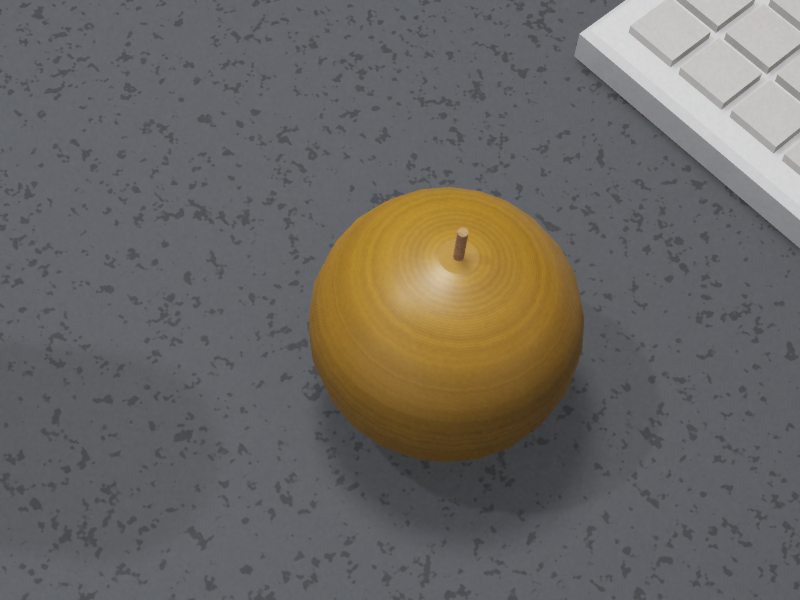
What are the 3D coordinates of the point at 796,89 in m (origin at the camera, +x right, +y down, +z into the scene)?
(0.108, -0.058, 0.521)

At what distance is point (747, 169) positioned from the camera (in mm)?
511

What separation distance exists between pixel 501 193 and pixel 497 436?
9.6 cm

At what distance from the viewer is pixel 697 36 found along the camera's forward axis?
52.9 centimetres

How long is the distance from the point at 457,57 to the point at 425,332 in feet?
0.448

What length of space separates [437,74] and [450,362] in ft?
0.439

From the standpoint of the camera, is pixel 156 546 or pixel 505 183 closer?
pixel 156 546

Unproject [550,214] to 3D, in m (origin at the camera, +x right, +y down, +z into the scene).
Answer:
(0.041, -0.023, 0.515)

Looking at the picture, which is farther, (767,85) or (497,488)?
(767,85)

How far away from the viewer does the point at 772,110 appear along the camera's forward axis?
1.697 ft

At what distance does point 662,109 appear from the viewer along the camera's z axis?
0.523 m

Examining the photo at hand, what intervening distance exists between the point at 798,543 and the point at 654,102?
130mm

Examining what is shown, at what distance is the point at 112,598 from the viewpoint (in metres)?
0.449

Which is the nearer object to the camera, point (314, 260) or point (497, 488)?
point (497, 488)

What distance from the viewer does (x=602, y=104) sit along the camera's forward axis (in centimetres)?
53.5

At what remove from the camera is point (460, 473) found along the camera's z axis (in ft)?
1.550

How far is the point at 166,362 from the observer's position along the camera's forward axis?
483 millimetres

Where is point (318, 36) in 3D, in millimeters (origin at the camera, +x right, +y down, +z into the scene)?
(-23, -75, 541)

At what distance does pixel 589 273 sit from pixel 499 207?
0.066 meters

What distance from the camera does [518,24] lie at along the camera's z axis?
0.548 m

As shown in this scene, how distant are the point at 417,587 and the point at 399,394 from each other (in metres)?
0.053
